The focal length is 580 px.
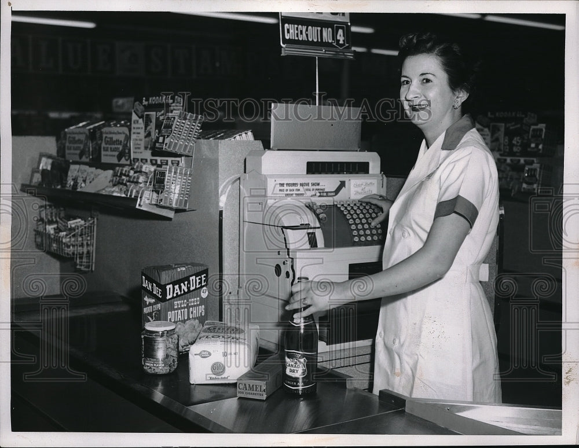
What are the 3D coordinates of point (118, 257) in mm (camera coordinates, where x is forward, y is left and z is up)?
(3297, 967, -189)

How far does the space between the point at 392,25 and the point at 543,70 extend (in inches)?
100

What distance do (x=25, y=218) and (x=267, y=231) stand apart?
202 cm

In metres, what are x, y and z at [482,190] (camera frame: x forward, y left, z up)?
(1.83, -0.61, 0.10)

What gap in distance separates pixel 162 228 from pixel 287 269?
86 centimetres

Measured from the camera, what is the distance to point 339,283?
5.51 feet

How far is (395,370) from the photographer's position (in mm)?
2090

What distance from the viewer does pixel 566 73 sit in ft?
5.61

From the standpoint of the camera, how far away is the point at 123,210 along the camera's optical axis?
3.22 metres

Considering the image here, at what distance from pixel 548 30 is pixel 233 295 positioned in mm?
5458

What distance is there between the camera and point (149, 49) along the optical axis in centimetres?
1016

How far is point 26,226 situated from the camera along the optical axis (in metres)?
3.69

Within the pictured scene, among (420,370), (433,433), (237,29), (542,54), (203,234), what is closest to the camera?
(433,433)

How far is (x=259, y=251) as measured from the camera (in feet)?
8.05

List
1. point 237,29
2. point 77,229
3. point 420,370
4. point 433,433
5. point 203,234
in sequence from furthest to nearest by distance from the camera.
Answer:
point 237,29 > point 77,229 > point 203,234 > point 420,370 > point 433,433

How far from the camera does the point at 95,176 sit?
3.07 meters

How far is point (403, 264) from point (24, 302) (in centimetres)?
247

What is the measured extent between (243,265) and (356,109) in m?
0.93

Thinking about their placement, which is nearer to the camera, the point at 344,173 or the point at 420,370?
the point at 420,370

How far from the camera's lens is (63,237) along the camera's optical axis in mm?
3451

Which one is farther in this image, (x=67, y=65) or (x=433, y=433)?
(x=67, y=65)

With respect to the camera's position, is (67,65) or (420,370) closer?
(420,370)

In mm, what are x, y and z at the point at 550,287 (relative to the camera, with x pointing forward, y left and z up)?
(5098, -2292, -561)
